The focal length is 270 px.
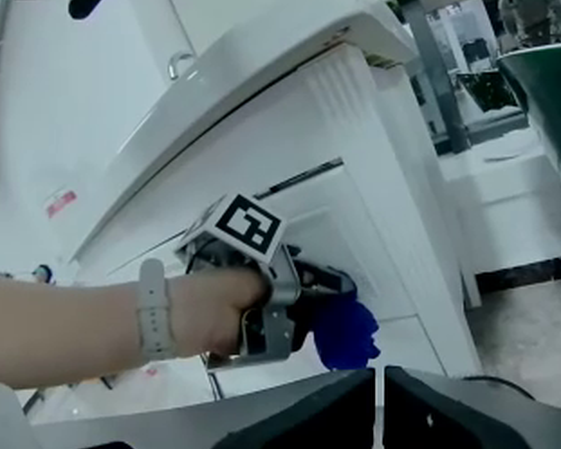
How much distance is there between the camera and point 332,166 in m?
0.266

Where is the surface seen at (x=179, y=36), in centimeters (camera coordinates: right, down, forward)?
(-43.8, -72.4, 100.1)

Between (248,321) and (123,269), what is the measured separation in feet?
1.735

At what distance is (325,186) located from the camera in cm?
27.4

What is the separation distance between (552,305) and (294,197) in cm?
78.7

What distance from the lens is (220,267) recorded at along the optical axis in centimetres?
25.8

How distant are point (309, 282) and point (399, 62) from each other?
1.470 feet

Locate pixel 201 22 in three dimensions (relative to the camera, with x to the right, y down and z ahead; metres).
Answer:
(-0.346, -0.754, 0.951)

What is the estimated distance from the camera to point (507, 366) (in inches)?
18.29

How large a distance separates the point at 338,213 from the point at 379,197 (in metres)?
0.050

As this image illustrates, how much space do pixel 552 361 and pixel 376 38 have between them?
76.0cm

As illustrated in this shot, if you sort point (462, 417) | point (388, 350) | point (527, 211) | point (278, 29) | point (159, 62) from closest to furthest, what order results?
1. point (462, 417)
2. point (278, 29)
3. point (388, 350)
4. point (527, 211)
5. point (159, 62)

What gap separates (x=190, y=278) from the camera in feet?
0.780

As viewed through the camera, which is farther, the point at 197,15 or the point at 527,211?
the point at 197,15

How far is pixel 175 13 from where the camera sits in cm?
98.7

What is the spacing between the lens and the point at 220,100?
9.42 inches

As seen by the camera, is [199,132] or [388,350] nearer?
[199,132]

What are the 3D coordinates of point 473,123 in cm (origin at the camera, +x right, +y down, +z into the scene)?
(69.0, -39.5, 80.8)

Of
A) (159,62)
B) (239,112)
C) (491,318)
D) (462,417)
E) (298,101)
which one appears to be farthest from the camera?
(159,62)

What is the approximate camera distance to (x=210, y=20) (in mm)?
928

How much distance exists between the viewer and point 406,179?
0.233m

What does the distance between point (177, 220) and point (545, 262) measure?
929 millimetres

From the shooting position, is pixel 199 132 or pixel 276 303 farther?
pixel 199 132
